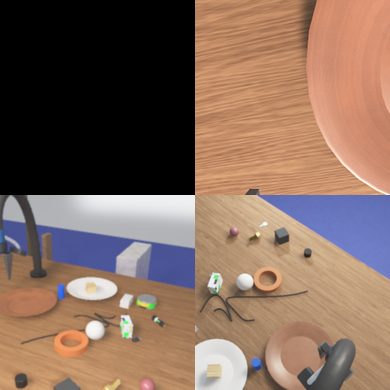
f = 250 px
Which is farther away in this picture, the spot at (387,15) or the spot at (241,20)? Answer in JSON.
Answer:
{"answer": "spot at (241,20)"}
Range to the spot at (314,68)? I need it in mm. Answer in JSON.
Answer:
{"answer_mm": 175}
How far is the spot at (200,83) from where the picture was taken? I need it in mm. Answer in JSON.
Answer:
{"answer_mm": 220}
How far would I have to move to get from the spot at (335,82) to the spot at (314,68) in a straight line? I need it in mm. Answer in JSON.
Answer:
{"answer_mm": 20}
